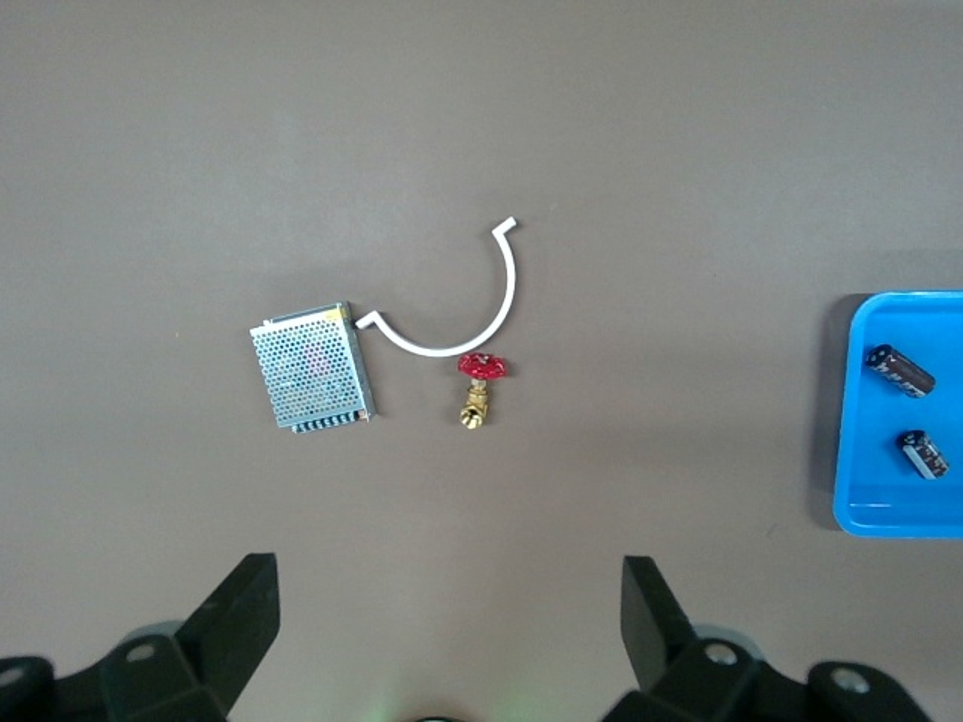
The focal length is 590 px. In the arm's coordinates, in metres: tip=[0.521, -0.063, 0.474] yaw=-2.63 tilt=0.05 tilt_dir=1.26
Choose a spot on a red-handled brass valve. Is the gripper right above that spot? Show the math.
Red-handled brass valve: at (483, 367)
Spot straight below the gripper: (492, 375)
Offset right in the image ≈ -0.008 m
Offset up in the image ≈ 0.008 m
Image right, in the arm's axes = (cos(yaw), sin(yaw)) = (cos(-2.63), sin(-2.63)) = (-0.872, -0.490)
Image up, in the arm's axes = (-sin(yaw), cos(yaw)) = (0.490, -0.872)
Move = offset right · image right + offset up · image up = -0.008 · (-0.872, -0.490) + 0.008 · (0.490, -0.872) = (0.011, -0.003) m
Goal = tip + move = (0.521, -0.063) + (0.011, -0.003) = (0.532, -0.066) m
Distance to move = √(0.011² + (-0.003)²) = 0.011 m
Lined up (within 0.02 m)? 0.011 < 0.02, so yes
